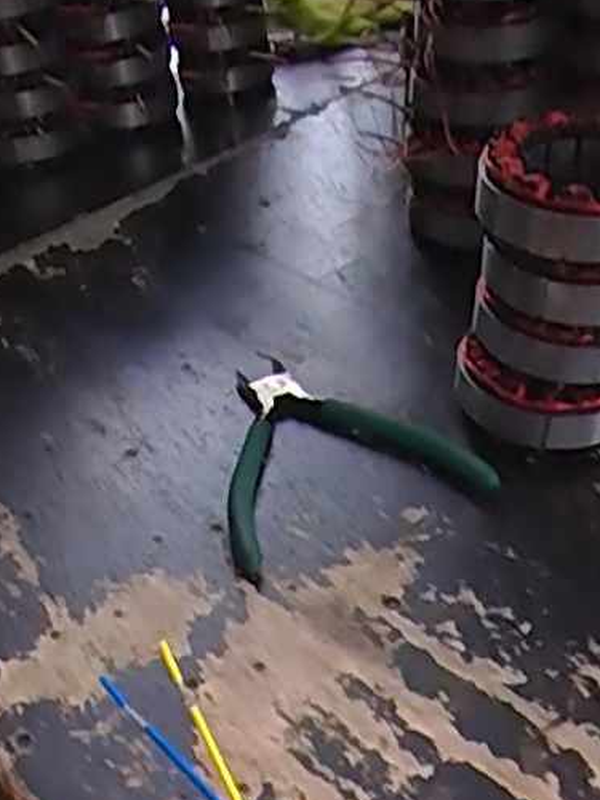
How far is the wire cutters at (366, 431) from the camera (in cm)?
50.0
